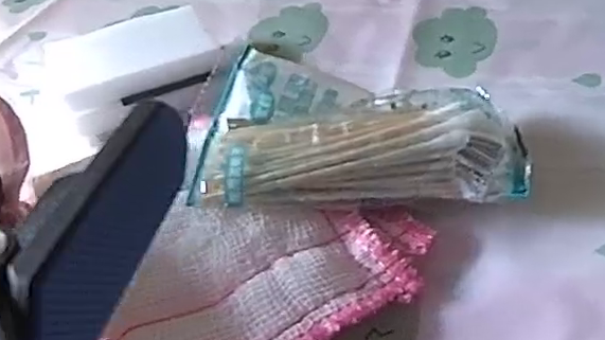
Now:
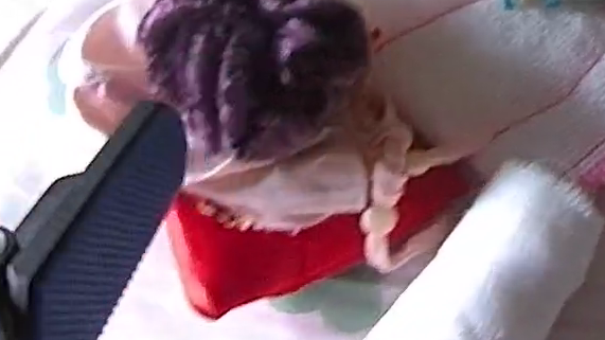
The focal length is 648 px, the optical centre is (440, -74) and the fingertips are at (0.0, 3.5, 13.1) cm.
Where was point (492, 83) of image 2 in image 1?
[144, 279]
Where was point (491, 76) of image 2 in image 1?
[145, 272]
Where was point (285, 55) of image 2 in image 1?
out of view
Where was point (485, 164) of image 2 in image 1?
out of view
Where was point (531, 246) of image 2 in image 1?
out of view
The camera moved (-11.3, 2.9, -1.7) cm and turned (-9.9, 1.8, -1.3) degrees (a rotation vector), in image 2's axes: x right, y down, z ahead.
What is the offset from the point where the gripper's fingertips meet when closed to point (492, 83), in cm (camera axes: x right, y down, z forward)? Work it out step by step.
In image 1: (144, 279)
Lens distortion: too large to triangulate
Estimated depth ≈ 19.4 cm
Right of the camera = (x - centre x) × depth / focal length = (492 - 440) × 19.4 / 648 = 1.6 cm
Down from the camera = (y - centre y) × depth / focal length = (83 - (-74)) × 19.4 / 648 = 4.7 cm
From the fingertips = (right, down, depth) - fingertips = (1.6, 4.7, 19.4) - (0.0, 3.5, 13.1) = (1.6, 1.2, 6.3) cm
Between the fingers? no
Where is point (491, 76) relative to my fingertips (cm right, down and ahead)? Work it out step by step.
In image 1: (145, 272)
Lens distortion: too large to triangulate
Estimated depth ≈ 19.6 cm
Right of the camera ≈ 1.6 cm
Down from the camera ≈ 4.7 cm
From the fingertips = (right, down, depth) - fingertips = (1.6, 4.7, 19.6) - (0.0, 3.5, 13.1) = (1.6, 1.2, 6.5) cm
Between the fingers? no
